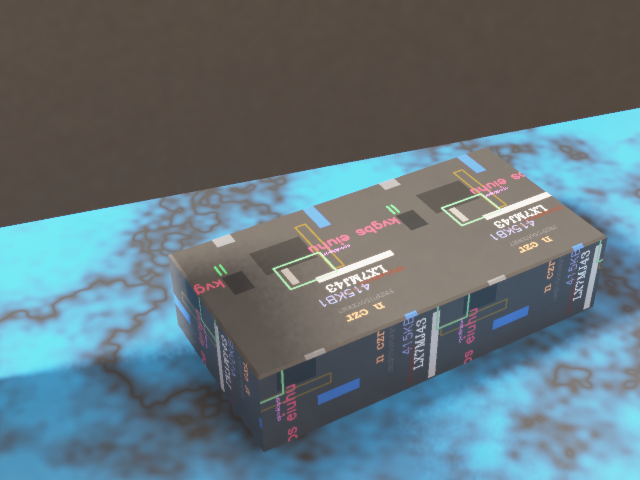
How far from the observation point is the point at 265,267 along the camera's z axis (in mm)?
317

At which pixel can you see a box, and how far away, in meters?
[380,290], 0.307 meters

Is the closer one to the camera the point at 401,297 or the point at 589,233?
the point at 401,297

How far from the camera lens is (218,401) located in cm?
31.5

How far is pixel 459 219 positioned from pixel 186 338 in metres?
0.104

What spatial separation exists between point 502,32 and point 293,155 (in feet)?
0.577

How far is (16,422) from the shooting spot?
30.9cm

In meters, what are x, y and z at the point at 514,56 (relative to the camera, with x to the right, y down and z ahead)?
(0.144, -0.136, 0.718)

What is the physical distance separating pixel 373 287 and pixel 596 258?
0.082m

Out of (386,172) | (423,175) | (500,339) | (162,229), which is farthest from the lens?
(386,172)

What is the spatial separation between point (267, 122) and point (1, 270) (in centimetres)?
34.0

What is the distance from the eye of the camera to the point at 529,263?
31.7 cm

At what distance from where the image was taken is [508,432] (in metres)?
0.303

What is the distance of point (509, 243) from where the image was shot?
1.069 ft

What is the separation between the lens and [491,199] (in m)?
0.346

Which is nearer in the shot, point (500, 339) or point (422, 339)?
point (422, 339)

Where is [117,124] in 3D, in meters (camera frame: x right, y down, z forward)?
(-0.136, -0.077, 0.650)

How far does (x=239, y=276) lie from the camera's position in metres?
0.314
